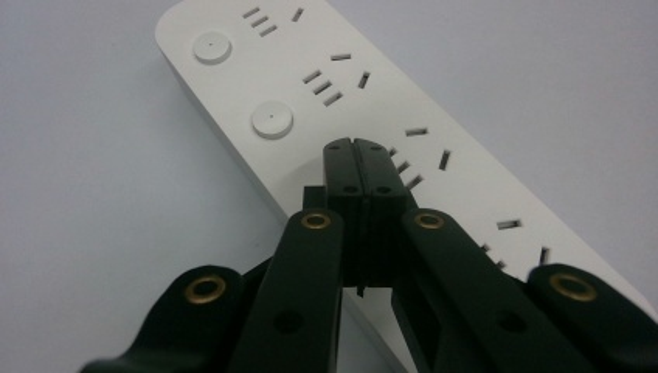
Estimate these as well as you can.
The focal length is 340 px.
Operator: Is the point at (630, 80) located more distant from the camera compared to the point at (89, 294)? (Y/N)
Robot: Y
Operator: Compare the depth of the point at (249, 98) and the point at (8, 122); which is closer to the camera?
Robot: the point at (249, 98)
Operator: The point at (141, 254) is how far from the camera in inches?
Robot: 5.2 inches
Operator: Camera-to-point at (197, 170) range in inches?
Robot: 5.7 inches
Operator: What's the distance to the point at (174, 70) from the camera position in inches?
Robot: 5.3 inches
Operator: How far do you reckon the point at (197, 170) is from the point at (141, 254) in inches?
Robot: 1.6 inches
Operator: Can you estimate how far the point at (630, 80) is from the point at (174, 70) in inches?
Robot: 8.3 inches
